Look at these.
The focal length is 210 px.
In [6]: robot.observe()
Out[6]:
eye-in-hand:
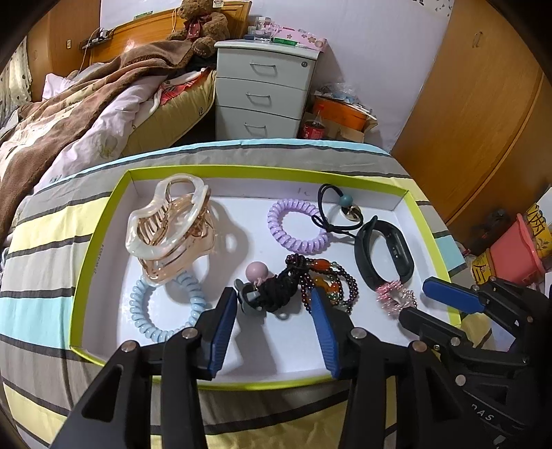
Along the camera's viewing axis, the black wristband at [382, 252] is 6.9 inches out.
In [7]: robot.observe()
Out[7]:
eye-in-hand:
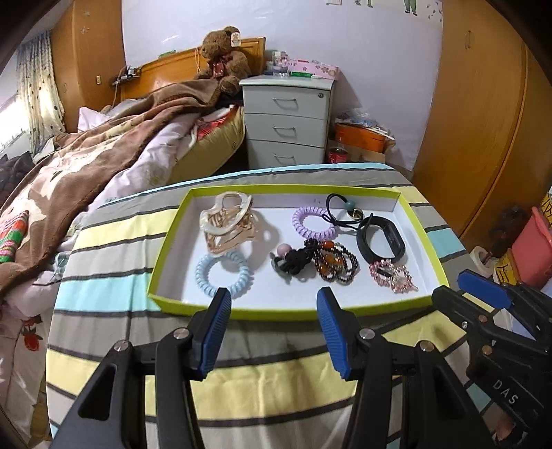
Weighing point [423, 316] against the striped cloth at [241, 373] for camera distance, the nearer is the striped cloth at [241, 373].
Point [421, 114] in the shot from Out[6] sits 31.0 inches from the camera.
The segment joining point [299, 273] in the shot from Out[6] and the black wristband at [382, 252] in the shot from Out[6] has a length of 3.7 inches.
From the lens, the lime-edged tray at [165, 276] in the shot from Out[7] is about 7.2 inches away.
